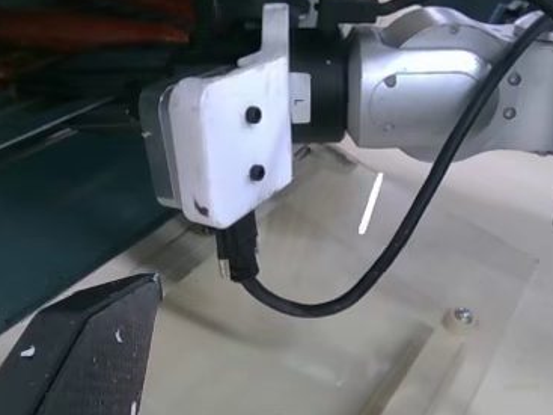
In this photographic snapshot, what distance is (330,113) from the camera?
23.5cm

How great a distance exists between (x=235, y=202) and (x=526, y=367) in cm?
19.8

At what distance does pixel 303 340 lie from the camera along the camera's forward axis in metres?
0.29

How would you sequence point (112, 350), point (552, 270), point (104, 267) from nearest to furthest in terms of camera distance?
1. point (112, 350)
2. point (104, 267)
3. point (552, 270)

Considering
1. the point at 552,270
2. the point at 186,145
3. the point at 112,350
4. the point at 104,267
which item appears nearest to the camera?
the point at 112,350

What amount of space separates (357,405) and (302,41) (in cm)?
15.9

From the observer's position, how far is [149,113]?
0.19m

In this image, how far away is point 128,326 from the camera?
0.09 m

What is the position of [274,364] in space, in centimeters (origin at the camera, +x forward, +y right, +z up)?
(27.3, 0.0, -7.3)

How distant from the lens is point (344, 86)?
232 millimetres

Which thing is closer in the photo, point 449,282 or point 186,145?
point 186,145

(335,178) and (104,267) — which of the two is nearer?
(104,267)

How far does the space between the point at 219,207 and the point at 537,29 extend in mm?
131

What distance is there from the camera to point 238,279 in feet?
0.75

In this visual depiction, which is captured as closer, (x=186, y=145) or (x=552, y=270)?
(x=186, y=145)

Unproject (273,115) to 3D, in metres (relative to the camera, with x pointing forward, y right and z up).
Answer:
(0.206, -0.001, 0.031)

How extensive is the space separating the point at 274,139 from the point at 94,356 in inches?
5.54

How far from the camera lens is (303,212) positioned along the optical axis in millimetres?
359

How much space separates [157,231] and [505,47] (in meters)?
0.17

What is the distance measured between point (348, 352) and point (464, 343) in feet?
0.22

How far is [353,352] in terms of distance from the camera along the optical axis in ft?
0.94

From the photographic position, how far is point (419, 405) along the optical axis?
0.27 meters

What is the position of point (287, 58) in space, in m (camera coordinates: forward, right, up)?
(0.206, 0.004, 0.051)
